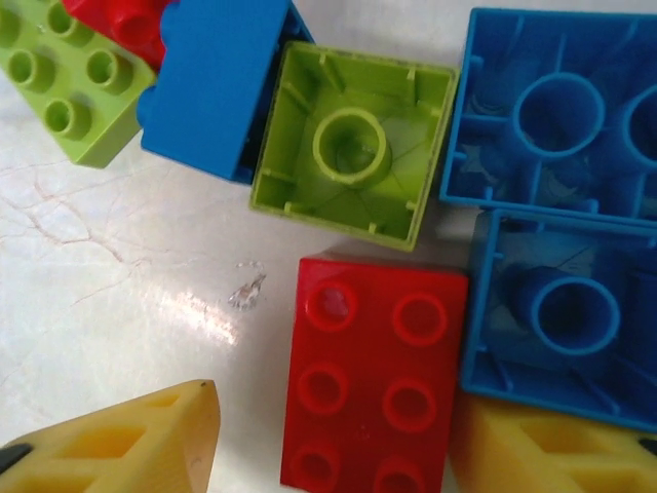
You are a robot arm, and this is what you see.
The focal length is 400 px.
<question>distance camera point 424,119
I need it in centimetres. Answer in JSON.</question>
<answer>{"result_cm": 8.5}</answer>
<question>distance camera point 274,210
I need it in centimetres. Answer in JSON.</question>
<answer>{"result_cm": 7.4}</answer>
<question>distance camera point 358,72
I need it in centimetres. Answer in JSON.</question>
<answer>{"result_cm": 7.6}</answer>
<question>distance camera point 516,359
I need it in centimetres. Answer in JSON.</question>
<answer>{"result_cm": 8.6}</answer>
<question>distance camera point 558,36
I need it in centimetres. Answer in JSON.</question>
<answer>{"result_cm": 6.7}</answer>
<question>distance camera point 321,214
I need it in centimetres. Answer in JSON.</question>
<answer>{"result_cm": 9.1}</answer>
